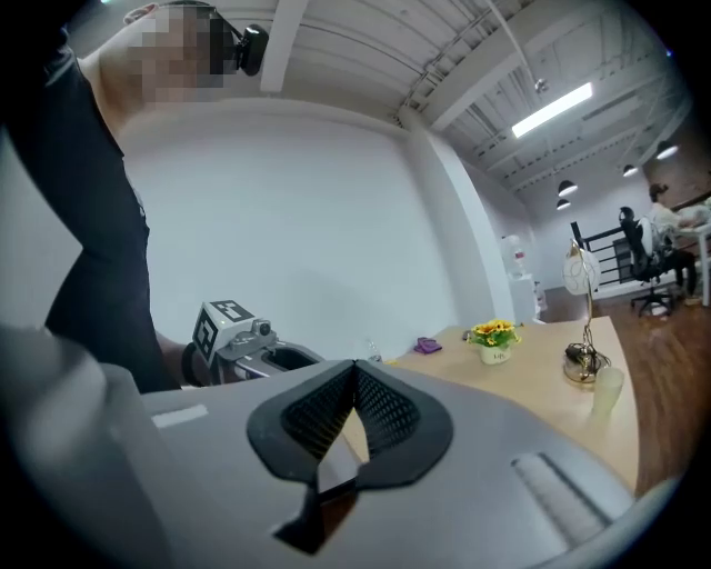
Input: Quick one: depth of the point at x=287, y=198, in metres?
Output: About 0.796 metres.
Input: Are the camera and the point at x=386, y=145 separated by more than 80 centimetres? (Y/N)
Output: Y.
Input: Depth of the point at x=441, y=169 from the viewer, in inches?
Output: About 48.0 inches.
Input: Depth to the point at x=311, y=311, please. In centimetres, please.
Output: About 75.2 centimetres.
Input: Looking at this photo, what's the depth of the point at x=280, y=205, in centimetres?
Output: About 77.3 centimetres.
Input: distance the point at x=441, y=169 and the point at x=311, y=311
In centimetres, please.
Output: About 154.5 centimetres.
